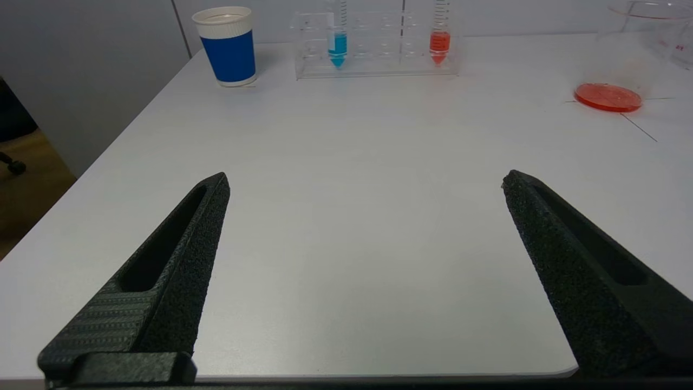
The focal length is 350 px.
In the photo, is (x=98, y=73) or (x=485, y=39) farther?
(x=98, y=73)

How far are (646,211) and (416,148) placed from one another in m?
0.21

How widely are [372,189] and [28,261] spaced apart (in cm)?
29.8

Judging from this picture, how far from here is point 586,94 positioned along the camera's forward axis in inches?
17.41

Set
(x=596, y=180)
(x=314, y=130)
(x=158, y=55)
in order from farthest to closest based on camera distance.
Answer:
1. (x=158, y=55)
2. (x=314, y=130)
3. (x=596, y=180)

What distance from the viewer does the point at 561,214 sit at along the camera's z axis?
0.09 m

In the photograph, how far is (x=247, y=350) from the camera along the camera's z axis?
224 millimetres

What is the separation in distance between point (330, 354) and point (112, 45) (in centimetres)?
79.7

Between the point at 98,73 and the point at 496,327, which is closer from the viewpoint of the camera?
the point at 496,327

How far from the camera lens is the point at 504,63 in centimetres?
54.9

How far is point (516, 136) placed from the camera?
1.289ft

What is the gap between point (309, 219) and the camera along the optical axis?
1.007 feet

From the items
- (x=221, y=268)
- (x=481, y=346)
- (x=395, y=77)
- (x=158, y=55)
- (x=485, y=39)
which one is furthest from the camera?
(x=158, y=55)

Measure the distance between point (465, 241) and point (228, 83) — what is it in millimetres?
406

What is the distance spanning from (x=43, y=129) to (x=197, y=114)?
2.335 ft

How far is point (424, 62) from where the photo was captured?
54.0cm

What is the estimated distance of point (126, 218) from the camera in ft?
1.05

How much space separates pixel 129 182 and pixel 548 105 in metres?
0.50

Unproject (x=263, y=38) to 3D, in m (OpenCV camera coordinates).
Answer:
(-0.150, -0.291, 0.657)

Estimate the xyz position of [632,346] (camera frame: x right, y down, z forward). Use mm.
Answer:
(55, 29, 66)

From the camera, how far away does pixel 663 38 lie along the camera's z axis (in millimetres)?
389

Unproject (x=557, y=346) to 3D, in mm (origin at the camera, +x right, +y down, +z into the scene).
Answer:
(135, 97, 217)

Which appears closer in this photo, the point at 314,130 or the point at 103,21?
the point at 314,130
